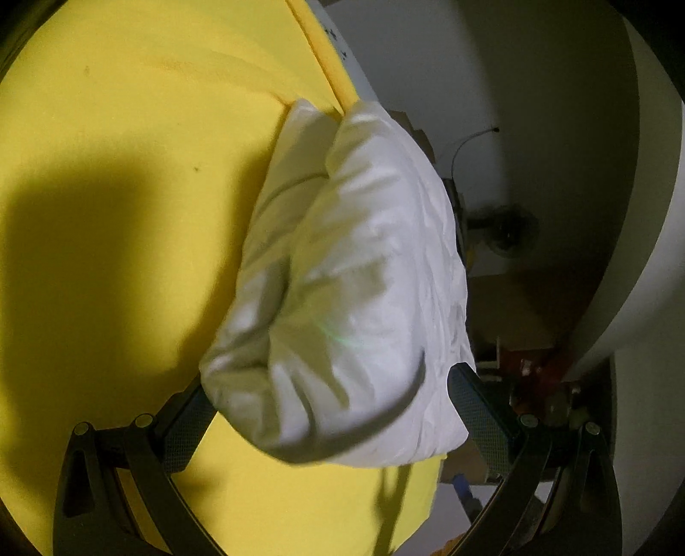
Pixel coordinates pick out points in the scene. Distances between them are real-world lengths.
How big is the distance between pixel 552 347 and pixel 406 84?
2.385m

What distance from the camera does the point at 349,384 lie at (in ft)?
0.278

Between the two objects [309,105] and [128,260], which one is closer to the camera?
[128,260]

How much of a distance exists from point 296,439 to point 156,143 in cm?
13.5

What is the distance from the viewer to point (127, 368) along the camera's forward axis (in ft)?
0.244

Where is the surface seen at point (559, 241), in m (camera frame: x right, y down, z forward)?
(2.052, -0.422, 1.772)

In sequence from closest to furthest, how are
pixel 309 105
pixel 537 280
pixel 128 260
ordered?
1. pixel 128 260
2. pixel 309 105
3. pixel 537 280

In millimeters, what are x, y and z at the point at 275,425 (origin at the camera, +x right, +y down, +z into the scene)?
(-22, 48, 81)

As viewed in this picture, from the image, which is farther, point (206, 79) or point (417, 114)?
point (417, 114)

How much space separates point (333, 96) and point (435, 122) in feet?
5.220

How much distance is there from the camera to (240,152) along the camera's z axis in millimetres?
128

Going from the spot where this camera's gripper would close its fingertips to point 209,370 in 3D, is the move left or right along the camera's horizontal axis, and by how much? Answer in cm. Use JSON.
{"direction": "left", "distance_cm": 5.0}

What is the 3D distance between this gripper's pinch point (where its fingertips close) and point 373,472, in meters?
0.236

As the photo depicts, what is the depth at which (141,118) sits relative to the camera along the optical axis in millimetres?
73

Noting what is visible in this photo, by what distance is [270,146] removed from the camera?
15.1cm

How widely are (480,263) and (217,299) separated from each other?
8.796 ft

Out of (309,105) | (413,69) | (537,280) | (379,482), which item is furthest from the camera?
(537,280)

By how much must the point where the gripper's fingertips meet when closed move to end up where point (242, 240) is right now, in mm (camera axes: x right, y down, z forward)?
(-50, -60, 1)

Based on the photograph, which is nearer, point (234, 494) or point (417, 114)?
point (234, 494)

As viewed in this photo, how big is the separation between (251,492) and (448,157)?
1.974 m

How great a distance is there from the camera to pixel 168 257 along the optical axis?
0.093m

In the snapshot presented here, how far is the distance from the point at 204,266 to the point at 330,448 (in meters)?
0.092

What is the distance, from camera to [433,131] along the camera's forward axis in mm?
1452

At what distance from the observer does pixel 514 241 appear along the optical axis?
1.604m

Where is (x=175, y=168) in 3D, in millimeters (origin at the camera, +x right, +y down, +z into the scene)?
(-73, -54, 94)

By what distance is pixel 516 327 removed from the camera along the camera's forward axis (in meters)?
2.017

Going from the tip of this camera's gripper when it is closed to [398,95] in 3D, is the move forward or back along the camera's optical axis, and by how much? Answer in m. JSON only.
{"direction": "forward", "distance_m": 1.174}
